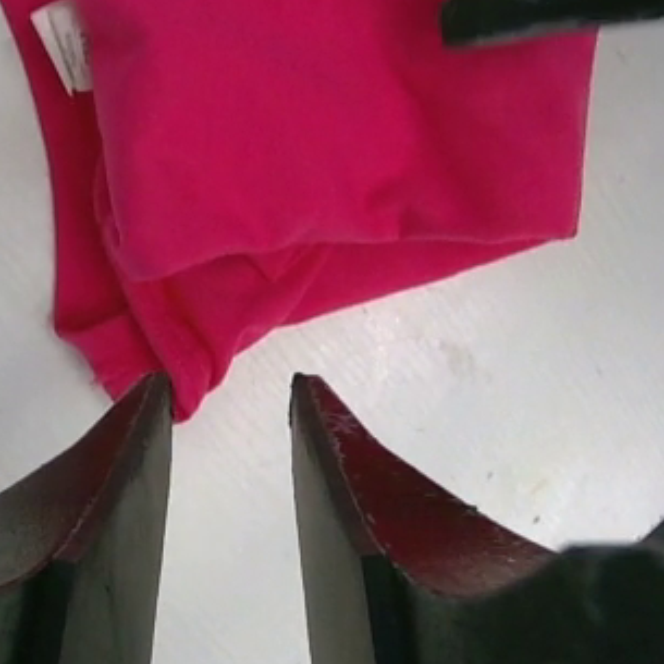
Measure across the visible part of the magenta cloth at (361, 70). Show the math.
Actual size ~ 17.7 cm
Edge pixels: (34, 89), (590, 57)
Size in pixels = sqrt((590 - 34)**2 + (89 - 57)**2) = 557 px
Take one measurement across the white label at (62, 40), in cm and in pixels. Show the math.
Actual size ~ 2.6 cm
Edge pixels: (50, 6), (81, 89)
Size in pixels = sqrt((81 - 50)**2 + (89 - 6)**2) = 89 px
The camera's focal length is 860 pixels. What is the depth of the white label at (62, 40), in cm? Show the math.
Distance from the camera = focal length * actual size / size in pixels = 860 * 2.6 / 89 = 25.1 cm
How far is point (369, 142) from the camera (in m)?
0.266
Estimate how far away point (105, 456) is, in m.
0.104
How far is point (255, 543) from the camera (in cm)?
30.9
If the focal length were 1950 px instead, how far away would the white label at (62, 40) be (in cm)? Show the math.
Distance from the camera = focal length * actual size / size in pixels = 1950 * 2.6 / 89 = 57.0 cm
